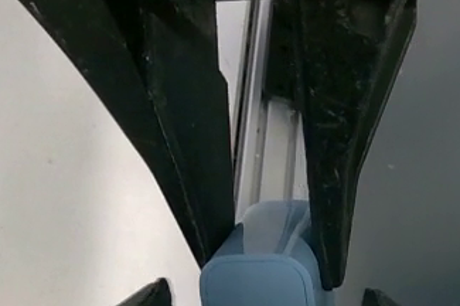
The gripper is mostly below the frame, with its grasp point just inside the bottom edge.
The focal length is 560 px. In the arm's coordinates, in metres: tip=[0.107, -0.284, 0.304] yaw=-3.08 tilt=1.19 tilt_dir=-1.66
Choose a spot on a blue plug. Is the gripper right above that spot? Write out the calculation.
Blue plug: at (263, 278)
Going straight down, the gripper lands at: (266, 298)
Error right in the picture ≈ -0.008 m
Error up in the picture ≈ 0.001 m
Picture right, in the arm's axes = (cos(yaw), sin(yaw)) = (cos(-3.08), sin(-3.08)) = (-0.998, -0.062)
Picture up, in the arm's axes = (-sin(yaw), cos(yaw)) = (0.062, -0.998)
Move = error right × picture right + error up × picture up = -0.008 × (-0.998, -0.062) + 0.001 × (0.062, -0.998) = (0.008, -0.001) m
Target = tip + move = (0.107, -0.284) + (0.008, -0.001) = (0.115, -0.285) m
Length of the move = √(0.008² + (-0.001)²) = 0.008 m
Lined up (within 0.02 m)? 0.008 < 0.02, so yes
